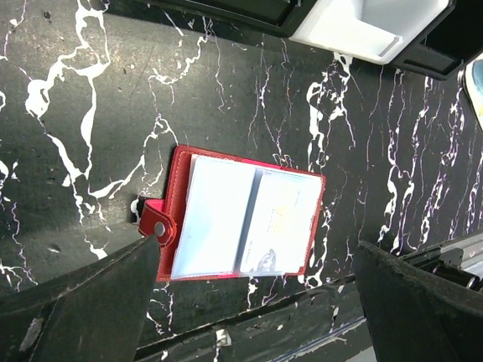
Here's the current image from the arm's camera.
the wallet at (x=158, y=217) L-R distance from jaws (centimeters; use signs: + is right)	-6.3
